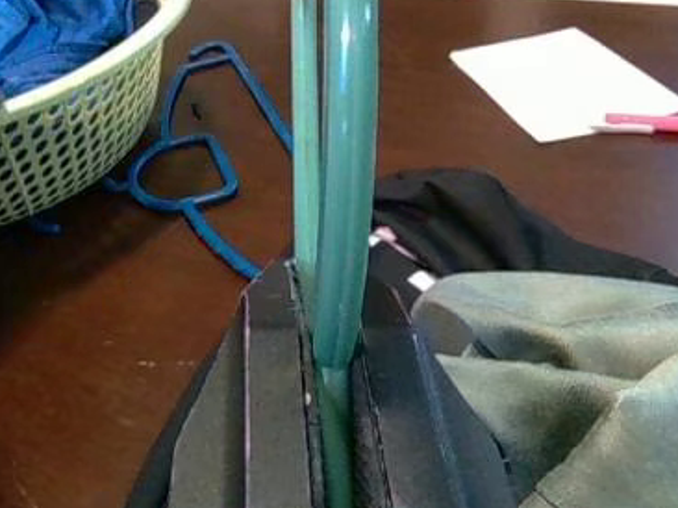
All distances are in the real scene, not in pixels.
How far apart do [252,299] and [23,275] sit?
31.9 cm

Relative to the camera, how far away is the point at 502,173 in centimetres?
42.4

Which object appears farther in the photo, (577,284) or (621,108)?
(621,108)

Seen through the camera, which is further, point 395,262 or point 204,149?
point 204,149

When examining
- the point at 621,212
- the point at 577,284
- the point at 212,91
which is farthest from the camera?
the point at 212,91

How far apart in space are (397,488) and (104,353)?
11.33 inches

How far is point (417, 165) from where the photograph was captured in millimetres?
434

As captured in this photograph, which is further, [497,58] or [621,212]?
[497,58]

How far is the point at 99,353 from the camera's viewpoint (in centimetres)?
33.3

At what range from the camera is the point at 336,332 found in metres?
0.079

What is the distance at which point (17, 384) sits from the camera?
0.320m

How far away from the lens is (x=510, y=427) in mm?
211

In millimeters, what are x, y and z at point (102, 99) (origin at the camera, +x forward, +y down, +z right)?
(369, -79, -121)

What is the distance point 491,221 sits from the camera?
1.130 feet

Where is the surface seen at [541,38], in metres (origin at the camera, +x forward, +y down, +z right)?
(0.550, -0.156, 0.145)

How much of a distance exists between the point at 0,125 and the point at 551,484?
0.874 ft

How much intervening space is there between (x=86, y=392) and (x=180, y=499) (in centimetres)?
26.7

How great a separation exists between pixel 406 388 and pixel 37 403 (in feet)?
0.902

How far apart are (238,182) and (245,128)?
5.9cm

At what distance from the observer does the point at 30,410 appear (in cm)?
31.0

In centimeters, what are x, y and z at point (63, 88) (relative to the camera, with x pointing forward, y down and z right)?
(33.4, -7.7, -12.8)

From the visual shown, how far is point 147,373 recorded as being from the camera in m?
0.325

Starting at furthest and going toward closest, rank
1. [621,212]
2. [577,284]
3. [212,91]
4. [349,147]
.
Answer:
[212,91], [621,212], [577,284], [349,147]
